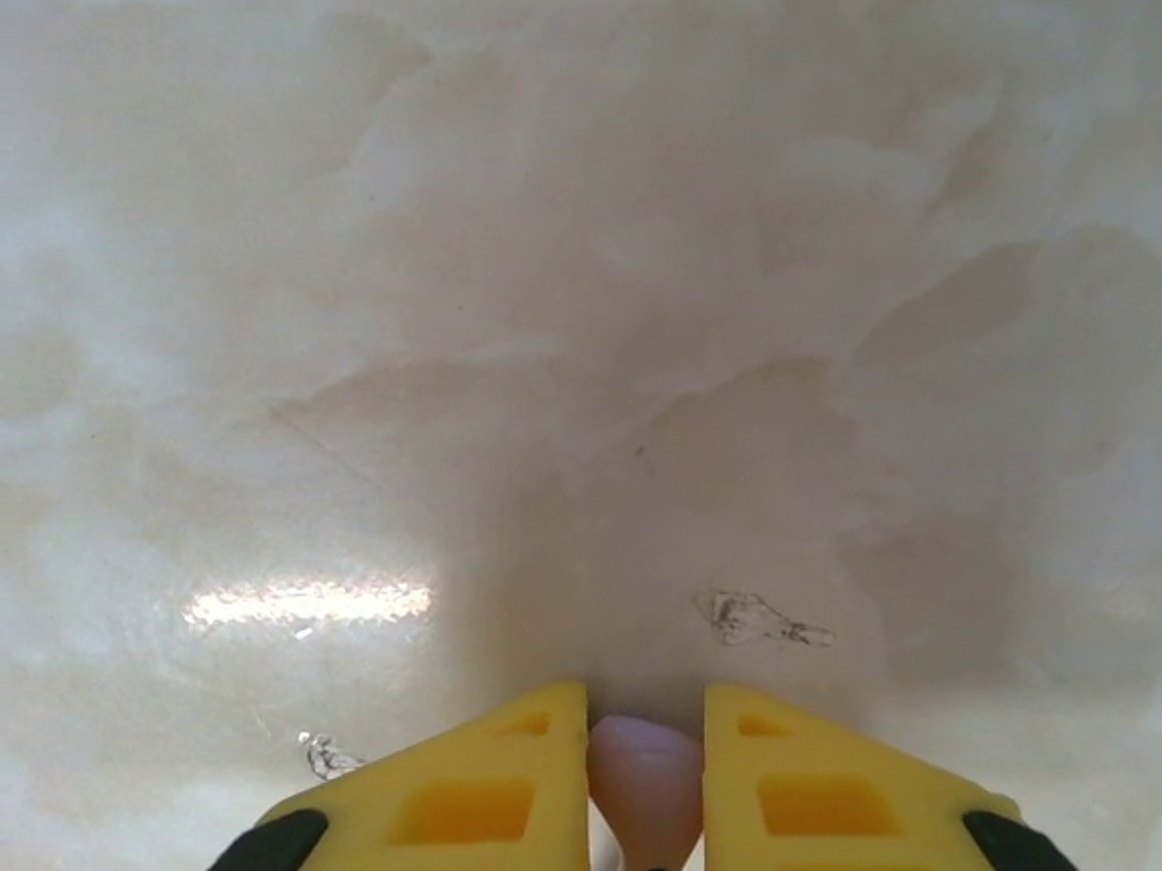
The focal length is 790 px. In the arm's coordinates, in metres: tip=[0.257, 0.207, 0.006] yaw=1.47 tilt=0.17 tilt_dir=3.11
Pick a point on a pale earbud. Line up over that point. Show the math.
Pale earbud: pixel (643, 791)
Where the gripper would land: (648, 726)
Error right in the picture ≈ 0.000 m
Error up in the picture ≈ -0.005 m
Picture right, in the arm's axes = (cos(yaw), sin(yaw)) = (cos(1.47), sin(1.47)) = (0.101, 0.995)
Picture up, in the arm's axes = (-sin(yaw), cos(yaw)) = (-0.995, 0.101)
Move = error right × picture right + error up × picture up = 0.000 × (0.101, 0.995) + (-0.005) × (-0.995, 0.101) = (0.005, -0.001) m
Goal = tip + move = (0.257, 0.207) + (0.005, -0.001) = (0.262, 0.206) m
Distance to move = √(0.005² + (-0.001)²) = 0.005 m
Already lined up (within 0.02 m)? 0.005 < 0.02, so yes
